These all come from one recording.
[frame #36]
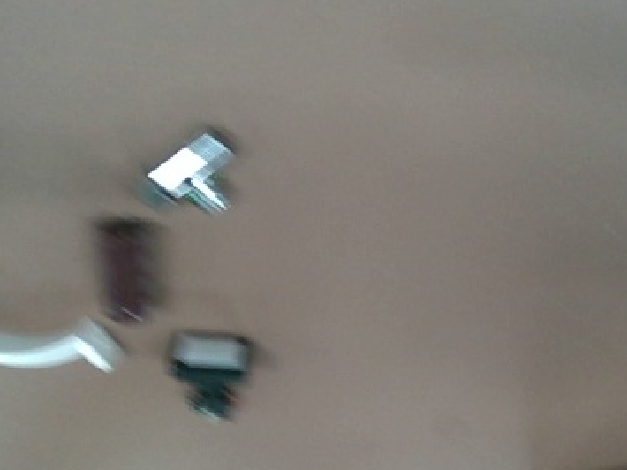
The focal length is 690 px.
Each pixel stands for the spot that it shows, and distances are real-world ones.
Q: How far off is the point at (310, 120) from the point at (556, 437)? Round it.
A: 12 inches
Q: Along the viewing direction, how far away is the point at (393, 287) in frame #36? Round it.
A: 18 inches
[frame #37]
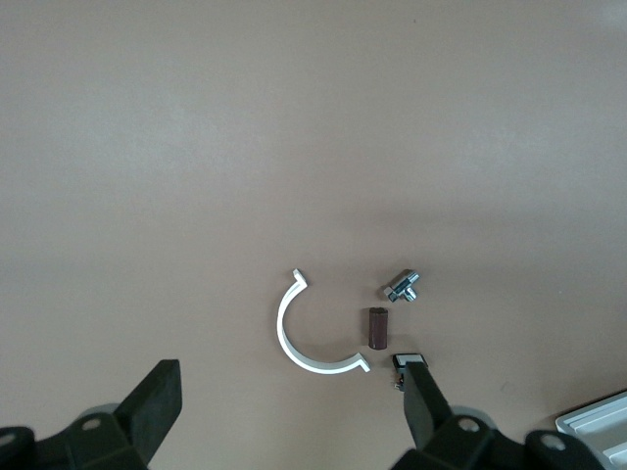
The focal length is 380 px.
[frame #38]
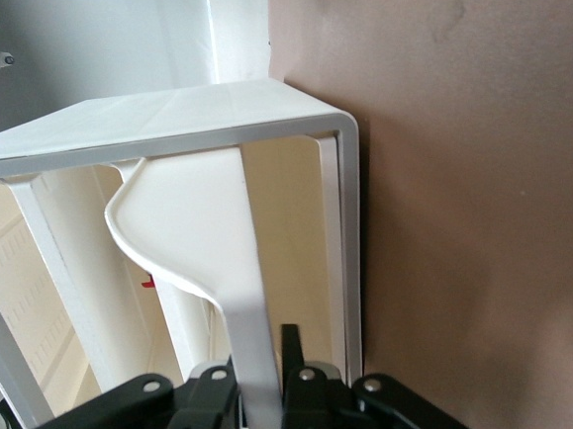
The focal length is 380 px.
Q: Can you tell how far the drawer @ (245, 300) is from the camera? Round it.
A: 4 inches
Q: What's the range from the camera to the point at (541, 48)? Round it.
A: 5 inches
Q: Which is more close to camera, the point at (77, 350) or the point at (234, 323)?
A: the point at (234, 323)
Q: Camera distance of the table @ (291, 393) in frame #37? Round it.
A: 25 inches
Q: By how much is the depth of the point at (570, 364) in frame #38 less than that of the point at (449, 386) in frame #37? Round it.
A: 21 inches
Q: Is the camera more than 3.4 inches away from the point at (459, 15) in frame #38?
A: yes
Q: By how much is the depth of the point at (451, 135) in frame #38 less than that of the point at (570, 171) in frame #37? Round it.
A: 17 inches
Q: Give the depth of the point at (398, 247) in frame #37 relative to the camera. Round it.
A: 23 inches
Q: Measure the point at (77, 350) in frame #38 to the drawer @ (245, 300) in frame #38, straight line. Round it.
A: 15 inches
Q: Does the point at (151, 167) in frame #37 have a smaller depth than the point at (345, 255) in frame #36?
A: no
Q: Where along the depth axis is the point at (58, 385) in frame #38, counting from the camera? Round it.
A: 14 inches
